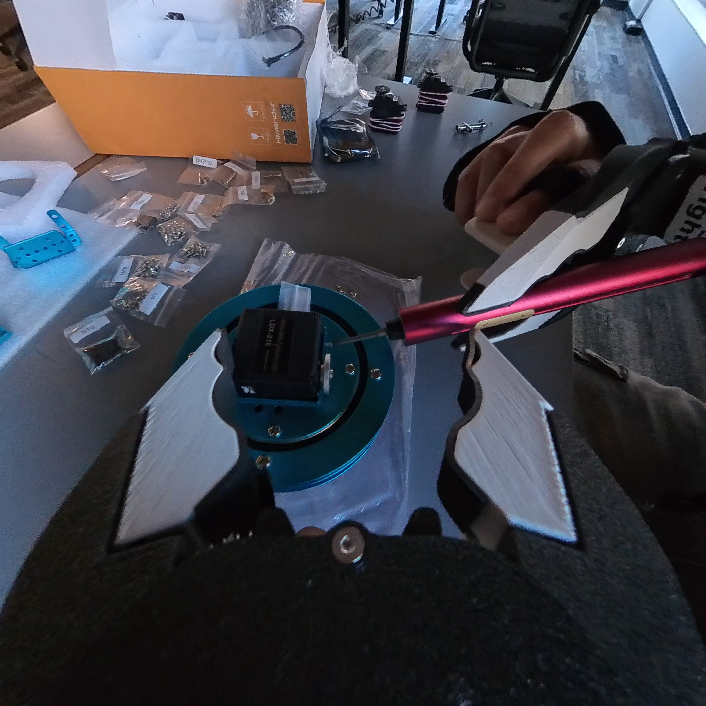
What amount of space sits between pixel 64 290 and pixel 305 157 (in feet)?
0.991

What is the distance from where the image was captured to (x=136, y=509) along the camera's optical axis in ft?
0.198

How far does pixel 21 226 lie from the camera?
28.9 centimetres

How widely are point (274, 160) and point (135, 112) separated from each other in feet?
0.521

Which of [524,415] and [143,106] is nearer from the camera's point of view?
[524,415]

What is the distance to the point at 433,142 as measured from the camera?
1.419 ft

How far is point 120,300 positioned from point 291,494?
23.1 centimetres

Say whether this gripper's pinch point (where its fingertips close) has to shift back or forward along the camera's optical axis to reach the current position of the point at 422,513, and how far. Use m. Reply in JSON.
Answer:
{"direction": "back", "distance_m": 0.094}

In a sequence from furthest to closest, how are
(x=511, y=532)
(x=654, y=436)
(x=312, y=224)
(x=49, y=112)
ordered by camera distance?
(x=49, y=112) → (x=654, y=436) → (x=312, y=224) → (x=511, y=532)

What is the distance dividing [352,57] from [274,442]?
3619 millimetres

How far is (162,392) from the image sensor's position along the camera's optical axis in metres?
0.090

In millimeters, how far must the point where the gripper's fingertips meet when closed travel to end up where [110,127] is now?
440

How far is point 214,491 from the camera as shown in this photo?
64 mm

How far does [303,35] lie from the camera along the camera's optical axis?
419 millimetres

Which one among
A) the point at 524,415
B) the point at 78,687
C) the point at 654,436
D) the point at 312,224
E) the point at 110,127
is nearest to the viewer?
the point at 78,687

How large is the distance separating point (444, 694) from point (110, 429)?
0.843 feet

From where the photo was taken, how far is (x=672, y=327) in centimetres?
122.9

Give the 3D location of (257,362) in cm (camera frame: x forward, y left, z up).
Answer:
(13.6, 4.4, -0.4)

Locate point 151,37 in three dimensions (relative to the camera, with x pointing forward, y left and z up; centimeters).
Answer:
(43.5, 29.6, 46.4)

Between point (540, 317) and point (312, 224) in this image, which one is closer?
point (540, 317)

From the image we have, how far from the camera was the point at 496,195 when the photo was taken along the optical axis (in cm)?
16.8

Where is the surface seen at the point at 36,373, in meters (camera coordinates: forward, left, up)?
(0.233, 0.248, -0.016)

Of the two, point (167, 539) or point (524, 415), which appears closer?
point (167, 539)

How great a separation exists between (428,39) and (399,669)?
431.9cm

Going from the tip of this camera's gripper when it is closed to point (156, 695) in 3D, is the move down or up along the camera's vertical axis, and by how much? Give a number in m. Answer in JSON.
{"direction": "down", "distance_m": 0.057}

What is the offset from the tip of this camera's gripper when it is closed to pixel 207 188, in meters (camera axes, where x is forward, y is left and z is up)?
(0.205, 0.176, 0.184)

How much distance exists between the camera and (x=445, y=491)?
0.075 metres
